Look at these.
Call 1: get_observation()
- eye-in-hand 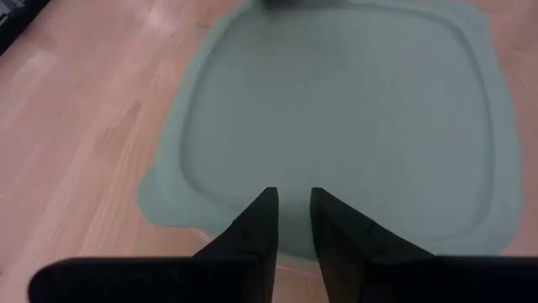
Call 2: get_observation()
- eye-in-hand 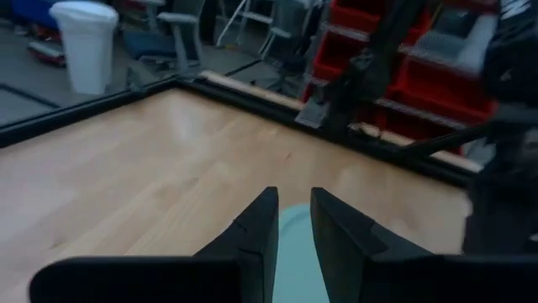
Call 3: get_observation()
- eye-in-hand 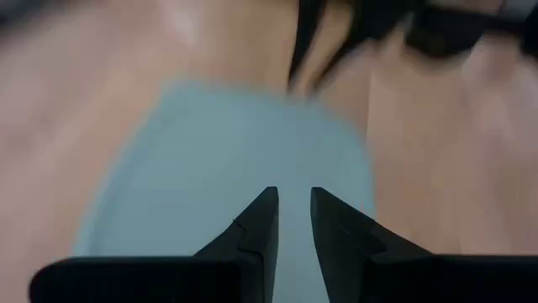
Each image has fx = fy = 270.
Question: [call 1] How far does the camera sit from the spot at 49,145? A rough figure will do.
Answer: It's roughly 24 cm from the lens.

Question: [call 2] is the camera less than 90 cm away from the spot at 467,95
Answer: No.

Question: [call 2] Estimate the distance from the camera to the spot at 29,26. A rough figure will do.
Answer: Around 263 cm.

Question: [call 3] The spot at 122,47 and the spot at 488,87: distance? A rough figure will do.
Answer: Just about 49 cm.

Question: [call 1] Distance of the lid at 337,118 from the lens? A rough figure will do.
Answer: It's 14 cm away.

